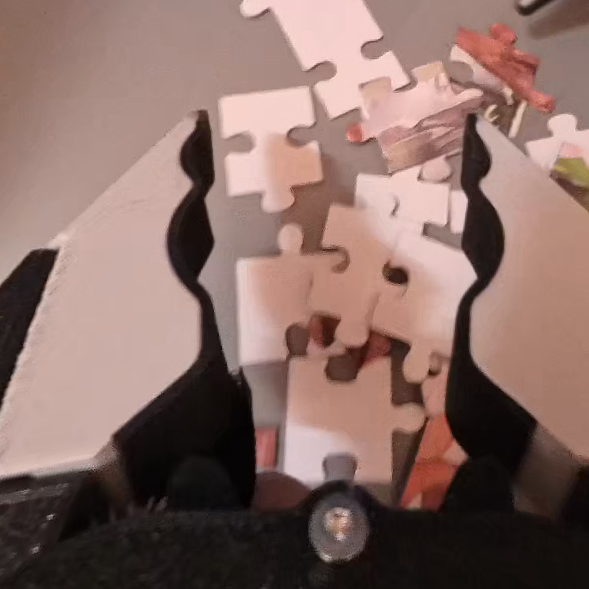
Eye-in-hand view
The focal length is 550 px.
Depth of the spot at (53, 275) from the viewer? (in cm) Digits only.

9.0

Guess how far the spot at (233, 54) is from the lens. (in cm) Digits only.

18.3

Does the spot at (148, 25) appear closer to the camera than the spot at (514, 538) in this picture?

Nope

